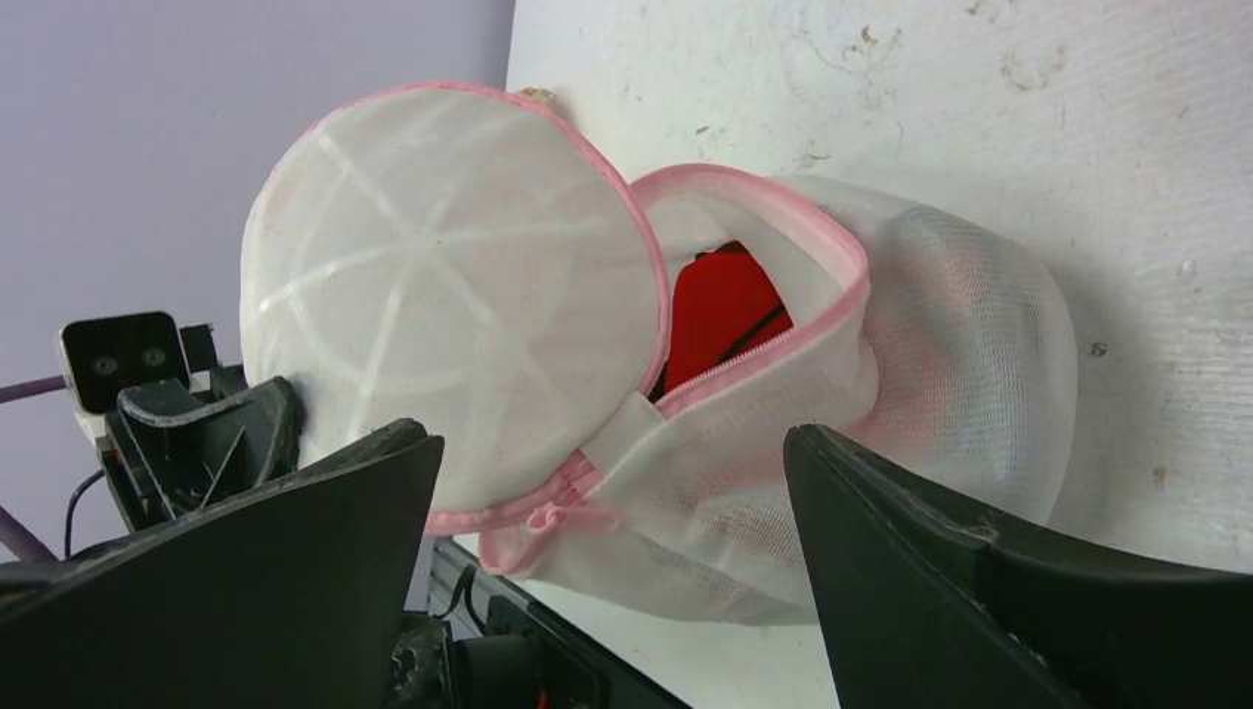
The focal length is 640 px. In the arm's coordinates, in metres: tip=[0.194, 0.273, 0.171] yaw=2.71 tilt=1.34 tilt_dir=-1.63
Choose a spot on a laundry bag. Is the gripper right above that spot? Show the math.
Laundry bag: pixel (467, 272)
Spot straight below the gripper: (928, 459)
Offset right in the image ≈ -0.053 m
Offset up in the image ≈ 0.054 m
Image right, in the arm's axes = (cos(yaw), sin(yaw)) = (cos(2.71), sin(2.71)) = (-0.908, 0.418)
Image up, in the arm's axes = (-sin(yaw), cos(yaw)) = (-0.418, -0.908)
Move = offset right · image right + offset up · image up = -0.053 · (-0.908, 0.418) + 0.054 · (-0.418, -0.908) = (0.026, -0.071) m
Target = tip + move = (0.194, 0.273) + (0.026, -0.071) = (0.220, 0.202) m
Length of the move = √(0.026² + (-0.071)²) = 0.076 m
Lined up (within 0.02 m)? 0.076 ≥ 0.02, so no
